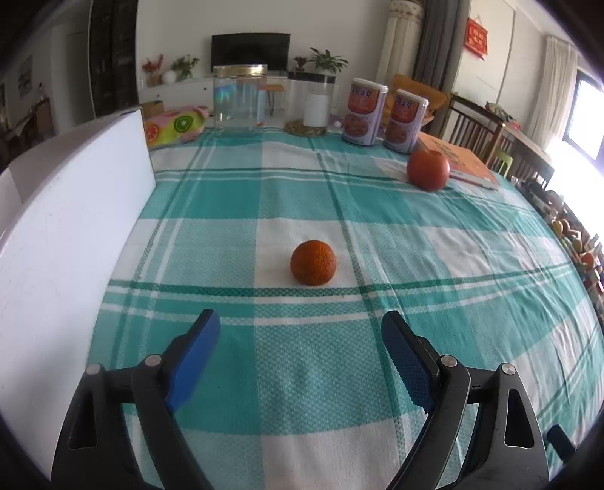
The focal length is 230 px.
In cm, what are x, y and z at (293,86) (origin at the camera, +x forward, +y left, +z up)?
(32.5, 1.0, 27.7)

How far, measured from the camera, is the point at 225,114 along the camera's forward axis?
33.4 centimetres

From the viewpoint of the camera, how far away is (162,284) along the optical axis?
154 millimetres

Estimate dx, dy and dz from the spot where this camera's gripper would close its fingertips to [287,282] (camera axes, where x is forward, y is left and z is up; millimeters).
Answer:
(40, 8, 11)

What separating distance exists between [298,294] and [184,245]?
10.5 centimetres

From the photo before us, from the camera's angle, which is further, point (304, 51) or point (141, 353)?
point (304, 51)

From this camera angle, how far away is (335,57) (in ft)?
6.351

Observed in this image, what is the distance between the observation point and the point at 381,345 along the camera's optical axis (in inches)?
5.53

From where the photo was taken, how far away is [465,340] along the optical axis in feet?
0.474

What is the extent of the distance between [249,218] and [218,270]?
0.064 meters

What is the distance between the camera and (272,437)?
0.316 feet

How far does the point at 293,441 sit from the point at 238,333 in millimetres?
77

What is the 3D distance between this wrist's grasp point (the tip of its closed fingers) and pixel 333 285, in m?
0.050

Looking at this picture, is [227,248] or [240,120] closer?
[227,248]

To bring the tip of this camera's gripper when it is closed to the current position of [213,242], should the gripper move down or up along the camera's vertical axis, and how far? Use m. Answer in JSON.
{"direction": "up", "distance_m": 0.040}

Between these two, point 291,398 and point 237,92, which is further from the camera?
point 237,92

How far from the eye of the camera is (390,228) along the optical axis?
8.92 inches

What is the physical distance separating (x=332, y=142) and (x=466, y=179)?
10.85 inches

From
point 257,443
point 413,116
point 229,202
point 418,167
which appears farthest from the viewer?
point 413,116

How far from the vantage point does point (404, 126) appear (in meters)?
0.352

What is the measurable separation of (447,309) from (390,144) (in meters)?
0.343

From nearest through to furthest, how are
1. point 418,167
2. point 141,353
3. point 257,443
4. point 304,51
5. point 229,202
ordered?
point 257,443, point 141,353, point 229,202, point 418,167, point 304,51

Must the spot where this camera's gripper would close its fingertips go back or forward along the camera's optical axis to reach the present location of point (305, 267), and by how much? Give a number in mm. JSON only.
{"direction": "forward", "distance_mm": 28}

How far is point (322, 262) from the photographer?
6.19 inches

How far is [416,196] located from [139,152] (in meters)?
0.339

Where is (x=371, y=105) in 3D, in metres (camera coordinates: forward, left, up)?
(0.320, -0.121, 0.239)

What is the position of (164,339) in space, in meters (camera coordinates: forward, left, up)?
(0.127, 0.088, -0.059)
